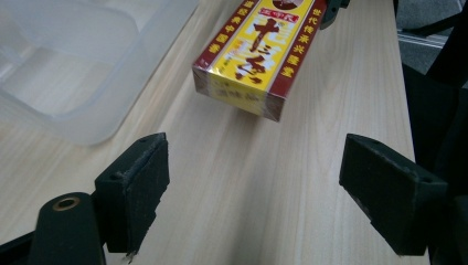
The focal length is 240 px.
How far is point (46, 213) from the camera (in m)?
0.058
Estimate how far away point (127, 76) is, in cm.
17.2
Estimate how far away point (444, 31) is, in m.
1.278
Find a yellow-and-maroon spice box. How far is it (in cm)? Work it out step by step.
Pixel: (247, 63)
Edges: (222, 29), (301, 63)
Apparent span = √((301 - 222)² + (63 - 29)²) = 86 px
Physical span ≈ 5.6 cm
Depth = focal length × physical span / apparent span = 240 × 5.6 / 86 = 15.6 cm
